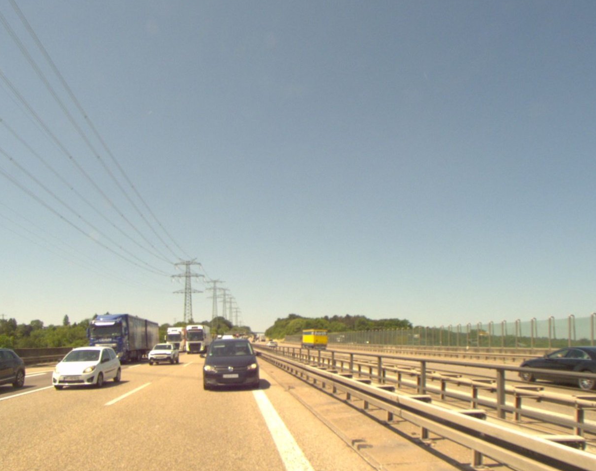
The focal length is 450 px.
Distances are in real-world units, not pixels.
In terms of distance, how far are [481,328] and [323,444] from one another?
142 feet

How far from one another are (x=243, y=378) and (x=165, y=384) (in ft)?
16.7

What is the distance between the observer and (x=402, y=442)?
6.45m

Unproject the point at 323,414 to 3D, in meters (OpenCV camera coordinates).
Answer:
(0.50, 3.62, 8.90)

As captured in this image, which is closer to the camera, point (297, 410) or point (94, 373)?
point (297, 410)

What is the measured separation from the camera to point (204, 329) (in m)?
58.8

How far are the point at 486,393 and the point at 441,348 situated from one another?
47890 mm

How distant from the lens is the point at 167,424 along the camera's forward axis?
817 cm

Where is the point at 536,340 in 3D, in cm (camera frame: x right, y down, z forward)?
(1848, 840, 3780)

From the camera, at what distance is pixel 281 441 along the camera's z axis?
22.3 ft

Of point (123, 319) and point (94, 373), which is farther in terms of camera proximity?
point (123, 319)

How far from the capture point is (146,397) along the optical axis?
12472 millimetres

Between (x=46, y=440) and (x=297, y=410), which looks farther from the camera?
(x=297, y=410)

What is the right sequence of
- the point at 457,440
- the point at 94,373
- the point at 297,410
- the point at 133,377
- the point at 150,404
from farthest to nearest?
the point at 133,377, the point at 94,373, the point at 150,404, the point at 297,410, the point at 457,440

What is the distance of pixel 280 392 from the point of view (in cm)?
1314

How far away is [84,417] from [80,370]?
5.58m

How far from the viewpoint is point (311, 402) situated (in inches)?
413

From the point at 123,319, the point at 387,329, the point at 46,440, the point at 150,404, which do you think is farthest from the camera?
the point at 387,329

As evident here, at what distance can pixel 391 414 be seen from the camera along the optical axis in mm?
6189

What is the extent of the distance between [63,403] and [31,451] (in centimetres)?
575

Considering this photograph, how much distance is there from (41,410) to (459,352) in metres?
43.8

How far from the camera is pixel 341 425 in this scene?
25.6 feet

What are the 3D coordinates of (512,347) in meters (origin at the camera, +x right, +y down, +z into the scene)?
(18.07, 9.71, 40.76)
